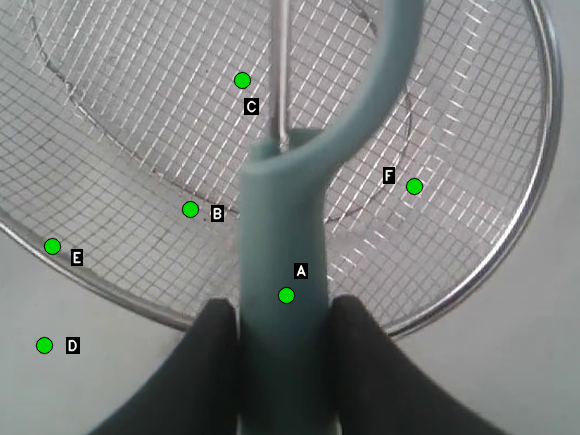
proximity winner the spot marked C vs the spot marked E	the spot marked E
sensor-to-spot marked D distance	30.3 cm
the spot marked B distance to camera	28.2 cm
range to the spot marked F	26.7 cm
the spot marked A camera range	10.3 cm
